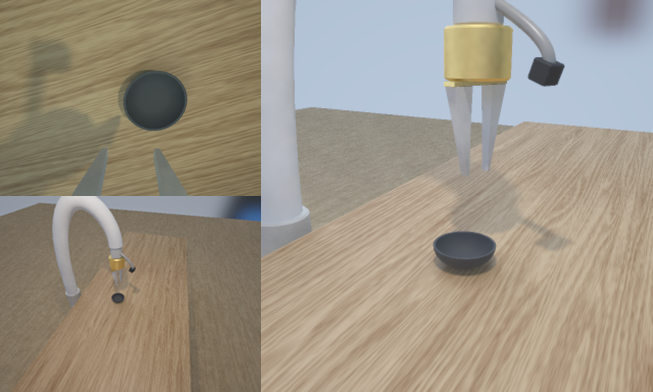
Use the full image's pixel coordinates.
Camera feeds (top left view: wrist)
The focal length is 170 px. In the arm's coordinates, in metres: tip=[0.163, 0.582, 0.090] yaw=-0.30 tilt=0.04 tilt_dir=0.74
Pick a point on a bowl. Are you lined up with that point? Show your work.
Bowl: at (155, 100)
Where the gripper would land: (129, 107)
Gap right in the picture ≈ 0.035 m
Gap up in the picture ≈ 0.006 m
Picture right, in the arm's axes = (cos(yaw), sin(yaw)) = (cos(-0.30), sin(-0.30)) = (0.955, -0.296)
Picture up, in the arm's axes = (-sin(yaw), cos(yaw)) = (0.296, 0.955)
Move = gap right · picture right + gap up · picture up = 0.035 · (0.955, -0.296) + 0.006 · (0.296, 0.955) = (0.035, -0.005) m
Goal = tip + move = (0.163, 0.582) + (0.035, -0.005) = (0.198, 0.577) m
Distance to move = √(0.035² + (-0.005)²) = 0.035 m
Lined up (within 0.02 m)? 0.035 ≥ 0.02, so no
